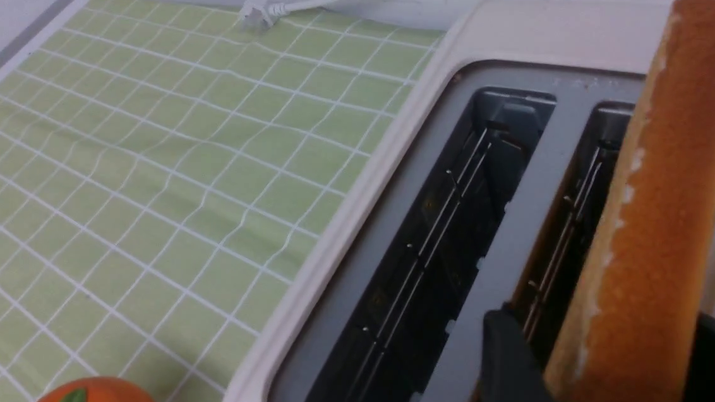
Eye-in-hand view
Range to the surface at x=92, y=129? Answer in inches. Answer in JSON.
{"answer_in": 23.9}
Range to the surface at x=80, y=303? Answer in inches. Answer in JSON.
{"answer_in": 17.9}
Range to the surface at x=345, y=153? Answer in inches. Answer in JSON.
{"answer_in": 17.8}
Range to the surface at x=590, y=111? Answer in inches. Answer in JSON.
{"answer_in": 7.5}
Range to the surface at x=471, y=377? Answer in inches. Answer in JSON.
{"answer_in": 5.9}
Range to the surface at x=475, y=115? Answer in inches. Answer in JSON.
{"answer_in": 8.5}
